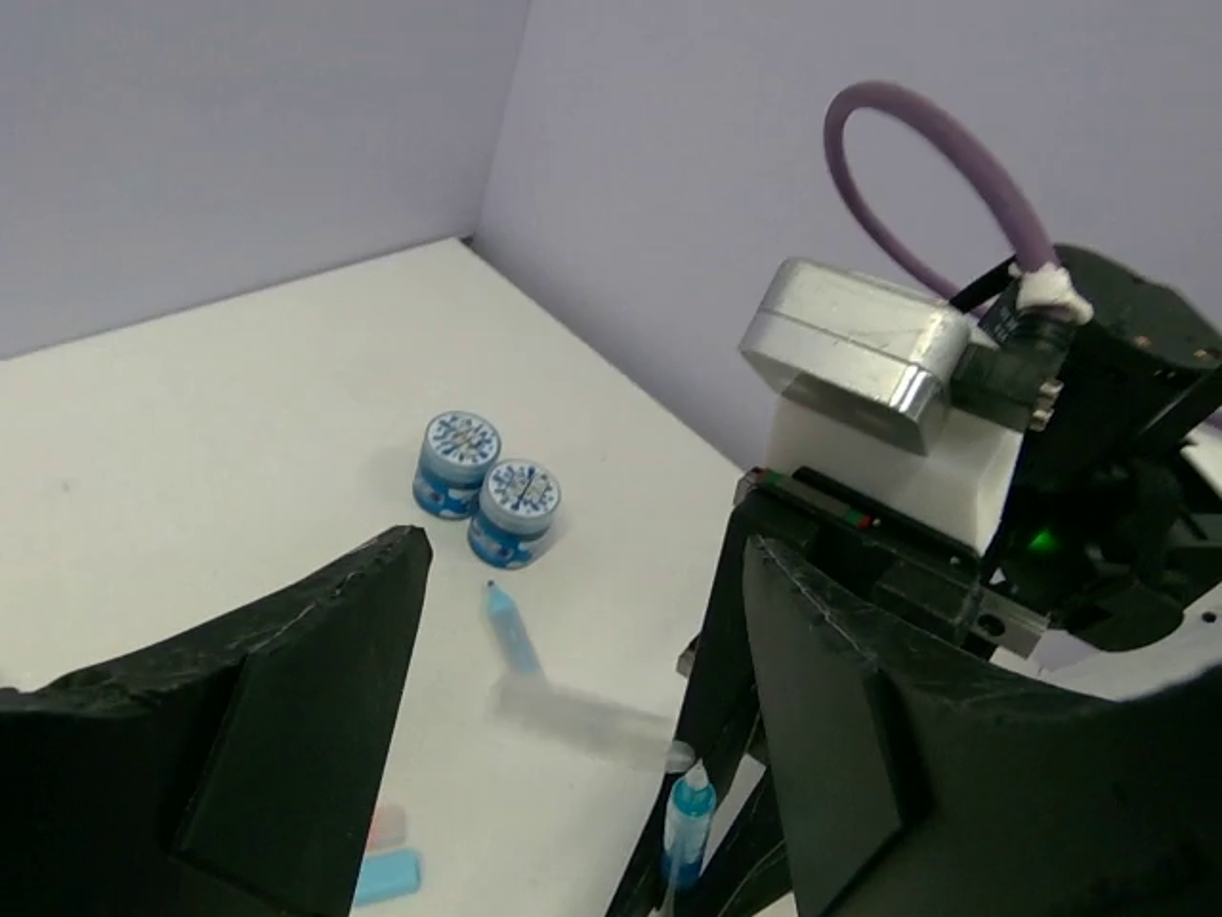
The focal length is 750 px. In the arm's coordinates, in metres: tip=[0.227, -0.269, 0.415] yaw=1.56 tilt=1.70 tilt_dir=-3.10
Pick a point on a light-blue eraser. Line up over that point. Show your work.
Light-blue eraser: at (388, 874)
Going straight down, the gripper lands: below the picture
Error right in the picture: about 0.003 m
Error up in the picture: about 0.060 m
Picture right, in the arm's axes = (cos(yaw), sin(yaw)) = (cos(1.56), sin(1.56)) = (0.011, 1.000)
Picture up, in the arm's axes = (-sin(yaw), cos(yaw)) = (-1.000, 0.011)
Move = error right * picture right + error up * picture up = 0.003 * (0.011, 1.000) + 0.060 * (-1.000, 0.011) = (-0.060, 0.004) m
New position = tip + move = (0.227, -0.269) + (-0.060, 0.004) = (0.167, -0.265) m
Distance to move = sqrt((-0.060)^2 + 0.004^2) = 0.060 m
Already lined up (within 0.02 m)? 0.060 >= 0.02, so no
